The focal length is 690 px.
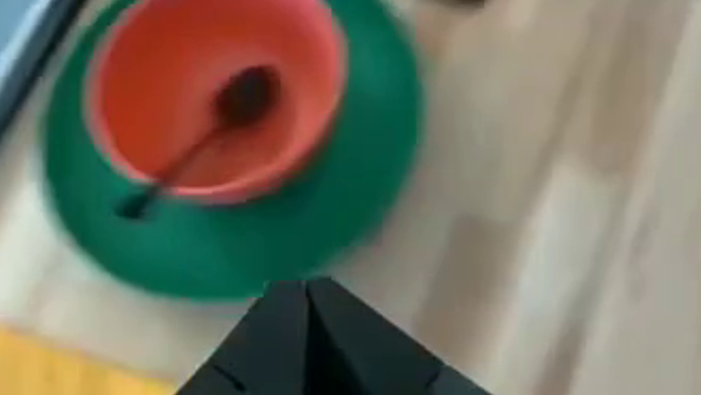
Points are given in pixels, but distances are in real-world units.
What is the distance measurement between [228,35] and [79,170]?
13.3cm

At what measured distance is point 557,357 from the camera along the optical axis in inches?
14.71

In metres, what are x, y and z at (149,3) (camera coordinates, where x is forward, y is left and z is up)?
(0.398, 0.120, 0.117)

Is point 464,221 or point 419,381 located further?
point 464,221

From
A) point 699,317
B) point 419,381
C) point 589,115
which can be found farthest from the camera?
point 589,115

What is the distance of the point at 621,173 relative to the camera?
409mm

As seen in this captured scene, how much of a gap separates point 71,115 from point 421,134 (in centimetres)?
23.3

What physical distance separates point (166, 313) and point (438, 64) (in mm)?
231

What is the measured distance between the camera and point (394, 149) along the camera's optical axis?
16.34 inches

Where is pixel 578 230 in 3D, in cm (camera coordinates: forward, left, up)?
(39.8, -12.3, -1.8)

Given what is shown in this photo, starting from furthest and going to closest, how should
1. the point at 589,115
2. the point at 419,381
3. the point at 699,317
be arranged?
1. the point at 589,115
2. the point at 699,317
3. the point at 419,381

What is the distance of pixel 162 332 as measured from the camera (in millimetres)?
405

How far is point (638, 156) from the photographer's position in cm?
41.2

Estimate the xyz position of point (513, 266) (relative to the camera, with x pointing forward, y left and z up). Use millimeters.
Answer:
(395, -87, -38)

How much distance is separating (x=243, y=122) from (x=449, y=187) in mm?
131

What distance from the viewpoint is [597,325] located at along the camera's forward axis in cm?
37.7

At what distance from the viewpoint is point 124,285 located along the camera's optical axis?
0.418 metres

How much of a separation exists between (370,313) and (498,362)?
0.992ft

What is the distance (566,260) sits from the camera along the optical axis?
15.47 inches

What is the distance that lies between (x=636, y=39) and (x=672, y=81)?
0.112 feet

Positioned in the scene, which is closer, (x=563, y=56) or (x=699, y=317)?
(x=699, y=317)

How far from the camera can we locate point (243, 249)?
41.0 cm
